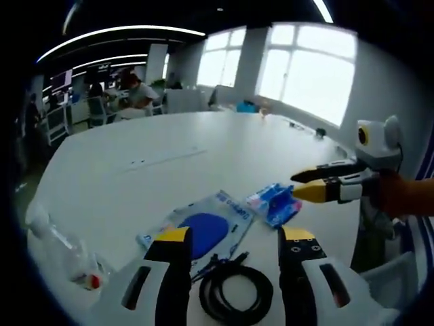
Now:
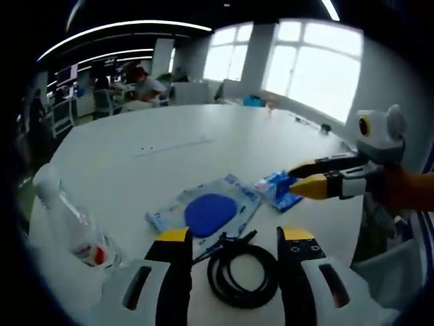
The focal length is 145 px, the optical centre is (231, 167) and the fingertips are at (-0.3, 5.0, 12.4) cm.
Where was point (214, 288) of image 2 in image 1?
[206, 308]
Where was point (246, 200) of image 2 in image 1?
[238, 217]
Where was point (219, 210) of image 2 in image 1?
[210, 230]
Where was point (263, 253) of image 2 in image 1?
[255, 274]
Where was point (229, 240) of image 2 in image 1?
[221, 261]
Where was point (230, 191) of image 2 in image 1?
[221, 209]
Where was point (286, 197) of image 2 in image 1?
[280, 213]
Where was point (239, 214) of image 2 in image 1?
[231, 233]
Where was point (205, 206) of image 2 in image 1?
[196, 225]
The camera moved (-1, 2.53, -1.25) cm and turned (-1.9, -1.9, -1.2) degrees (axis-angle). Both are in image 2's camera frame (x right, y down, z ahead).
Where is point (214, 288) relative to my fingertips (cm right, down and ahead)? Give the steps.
Match in image 1: (206, 308)
Lens distortion: too large to triangulate
Depth ~ 14.1 cm
Right of the camera ~ -2.2 cm
Down from the camera ~ 16.1 cm
Offset = (right, down, depth) - fingertips = (-2.2, 16.1, 14.1) - (-0.3, 5.0, 12.4) = (-1.9, 11.1, 1.7) cm
Between the fingers? no
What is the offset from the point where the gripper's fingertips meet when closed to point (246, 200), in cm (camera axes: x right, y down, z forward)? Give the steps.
Match in image 1: (238, 217)
Lens distortion: too large to triangulate
Depth ~ 29.2 cm
Right of the camera ~ 3.2 cm
Down from the camera ~ 6.6 cm
Offset = (right, down, depth) - fingertips = (3.2, 6.6, 29.2) - (-0.3, 5.0, 12.4) = (3.5, 1.6, 16.8) cm
Between the fingers? no
